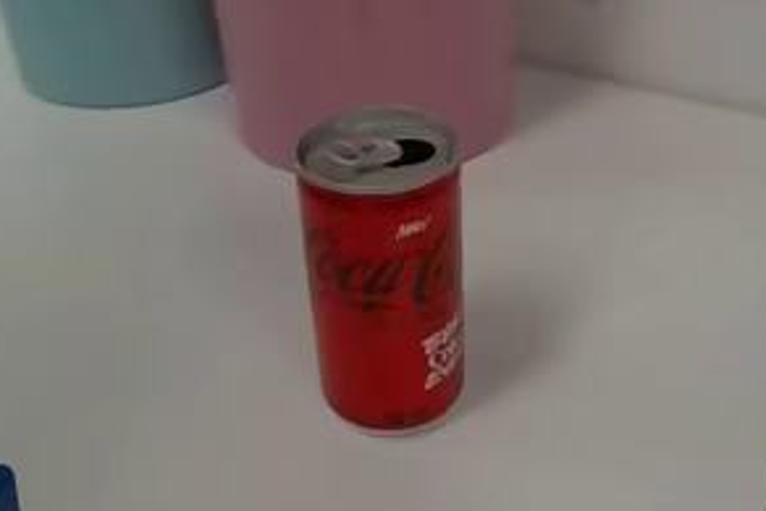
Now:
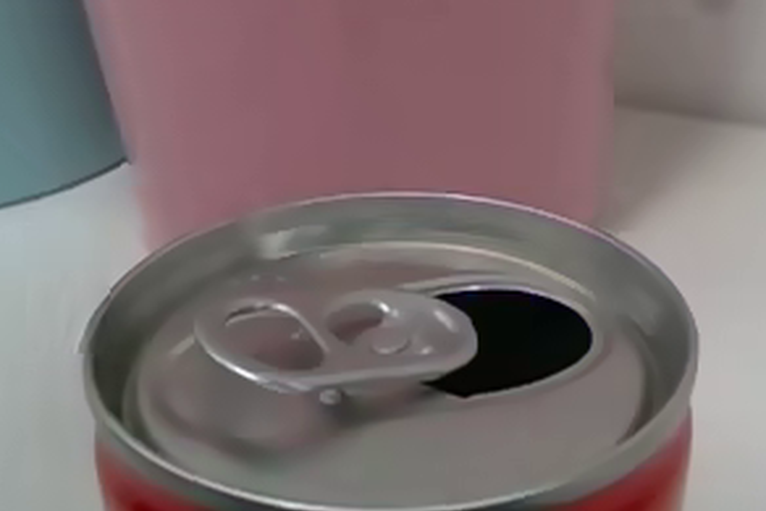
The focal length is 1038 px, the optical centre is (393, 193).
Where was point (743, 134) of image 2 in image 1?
[608, 86]
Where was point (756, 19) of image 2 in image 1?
[616, 13]
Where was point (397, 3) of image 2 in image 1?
out of view
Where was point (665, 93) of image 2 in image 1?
[563, 58]
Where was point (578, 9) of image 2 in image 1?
out of view
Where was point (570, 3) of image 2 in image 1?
out of view
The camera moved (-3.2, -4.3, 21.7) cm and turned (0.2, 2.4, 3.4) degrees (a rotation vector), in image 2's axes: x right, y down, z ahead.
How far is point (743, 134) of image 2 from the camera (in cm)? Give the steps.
Match in image 1: (608, 86)
Lens distortion: small
Without the rotation = (608, 86) rotated by (-0.2, -2.4, -3.4) degrees = (556, 79)
Parallax in x = 556 - 743 = -187 px
Pixels from centre = 556 - 393 = 163 px
Depth = (focal length × move right - pixels from centre × move ahead) / parallax = (1038 × (-3.2) - 163 × 21.7) / (-187) = (-3321.6 - 3537.1) / (-187) = -6858.7 / (-187) = 36.7 cm
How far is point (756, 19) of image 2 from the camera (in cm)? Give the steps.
Match in image 1: (616, 13)
Lens distortion: small
Without the rotation = (616, 13) rotated by (-0.2, -2.4, -3.4) degrees = (560, 7)
Parallax in x = 560 - 756 = -196 px
Pixels from centre = 560 - 393 = 167 px
Depth = (focal length × move right - pixels from centre × move ahead) / parallax = (1038 × (-3.2) - 167 × 21.7) / (-196) = (-3321.6 - 3623.9) / (-196) = -6945.5 / (-196) = 35.4 cm
